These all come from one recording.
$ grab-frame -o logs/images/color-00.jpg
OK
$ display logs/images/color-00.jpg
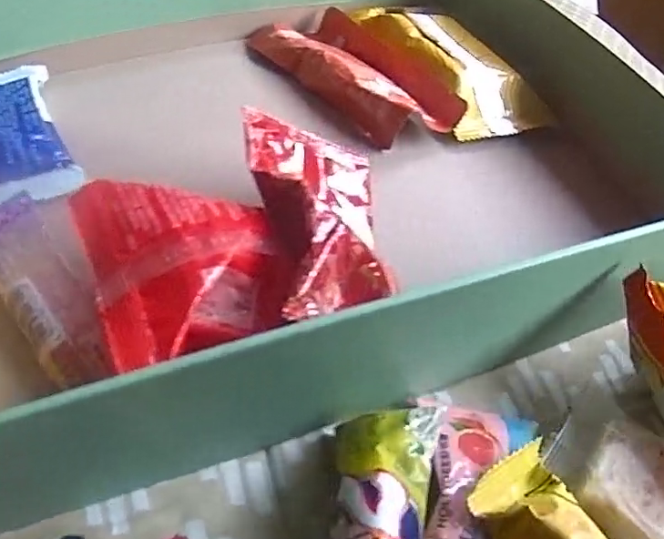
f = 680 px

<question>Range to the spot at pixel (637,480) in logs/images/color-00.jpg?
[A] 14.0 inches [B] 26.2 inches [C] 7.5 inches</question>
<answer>C</answer>
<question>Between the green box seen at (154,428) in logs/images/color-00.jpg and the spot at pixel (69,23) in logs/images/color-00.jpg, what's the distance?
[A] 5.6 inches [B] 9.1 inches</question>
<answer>B</answer>
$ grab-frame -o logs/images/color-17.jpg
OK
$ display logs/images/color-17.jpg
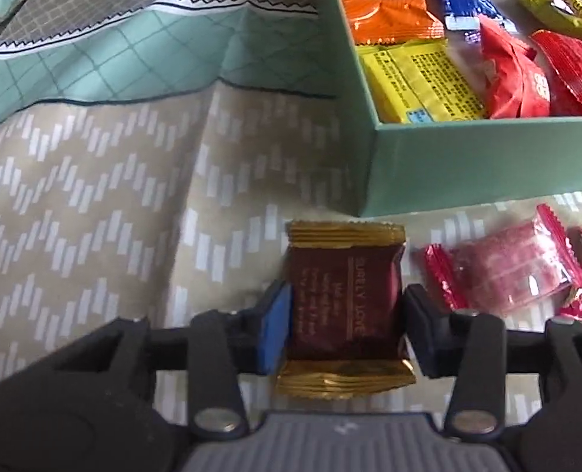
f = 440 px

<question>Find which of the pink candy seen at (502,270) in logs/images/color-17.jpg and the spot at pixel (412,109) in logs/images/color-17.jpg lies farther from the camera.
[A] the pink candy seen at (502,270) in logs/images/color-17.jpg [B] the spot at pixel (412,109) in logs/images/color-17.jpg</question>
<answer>B</answer>
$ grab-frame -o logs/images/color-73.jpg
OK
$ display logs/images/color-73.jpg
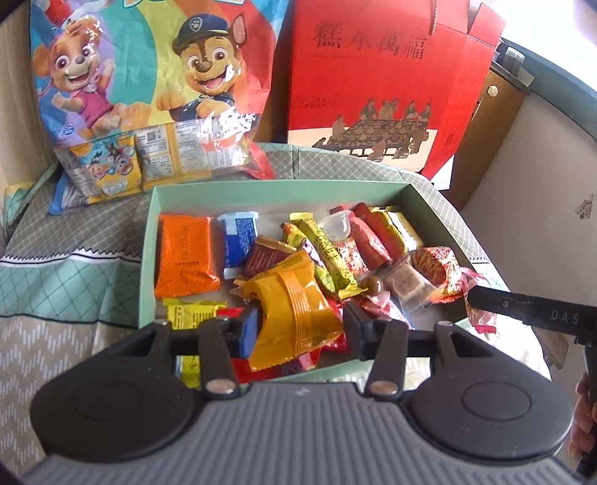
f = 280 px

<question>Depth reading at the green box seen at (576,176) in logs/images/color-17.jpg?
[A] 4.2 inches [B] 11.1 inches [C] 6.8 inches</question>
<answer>C</answer>
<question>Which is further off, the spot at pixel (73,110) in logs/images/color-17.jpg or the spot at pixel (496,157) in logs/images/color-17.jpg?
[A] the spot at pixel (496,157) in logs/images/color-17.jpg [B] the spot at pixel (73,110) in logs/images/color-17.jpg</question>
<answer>B</answer>
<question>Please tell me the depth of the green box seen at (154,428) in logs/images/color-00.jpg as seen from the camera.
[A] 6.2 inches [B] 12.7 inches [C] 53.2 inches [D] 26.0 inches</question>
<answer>A</answer>
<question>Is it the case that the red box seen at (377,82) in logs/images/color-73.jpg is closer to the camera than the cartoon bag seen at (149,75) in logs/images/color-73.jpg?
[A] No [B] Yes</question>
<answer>A</answer>
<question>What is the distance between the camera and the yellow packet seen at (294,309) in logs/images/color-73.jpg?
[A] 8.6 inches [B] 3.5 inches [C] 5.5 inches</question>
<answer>C</answer>
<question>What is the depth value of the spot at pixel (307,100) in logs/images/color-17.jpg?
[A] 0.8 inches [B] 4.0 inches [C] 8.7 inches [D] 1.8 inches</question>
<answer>C</answer>
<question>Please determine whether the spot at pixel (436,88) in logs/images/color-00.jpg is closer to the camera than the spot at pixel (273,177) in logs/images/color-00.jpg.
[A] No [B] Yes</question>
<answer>A</answer>
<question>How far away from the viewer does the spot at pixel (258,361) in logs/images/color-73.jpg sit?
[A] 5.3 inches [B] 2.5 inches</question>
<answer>A</answer>
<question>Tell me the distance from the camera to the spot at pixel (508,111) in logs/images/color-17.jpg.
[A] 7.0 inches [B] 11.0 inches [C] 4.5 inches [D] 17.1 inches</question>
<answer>A</answer>
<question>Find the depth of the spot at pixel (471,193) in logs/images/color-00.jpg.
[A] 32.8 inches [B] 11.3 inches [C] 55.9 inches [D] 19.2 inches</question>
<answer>B</answer>
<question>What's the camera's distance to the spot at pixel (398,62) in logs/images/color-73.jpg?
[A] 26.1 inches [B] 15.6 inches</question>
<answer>B</answer>
